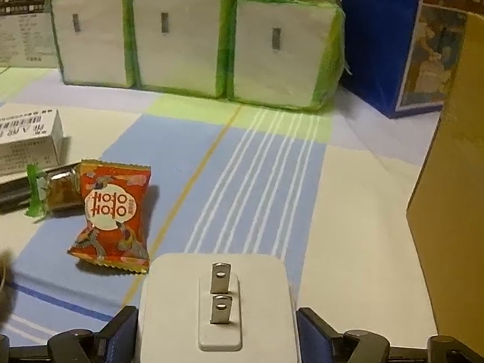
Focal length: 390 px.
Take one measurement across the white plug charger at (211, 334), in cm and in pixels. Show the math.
True size ~ 5.2 cm
Endpoints: (137, 334), (297, 335)
Size in pixels = sqrt((297 - 137)**2 + (335 - 334)**2) = 160 px
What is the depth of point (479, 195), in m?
0.136
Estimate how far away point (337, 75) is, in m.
0.290
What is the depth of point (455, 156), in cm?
15.9
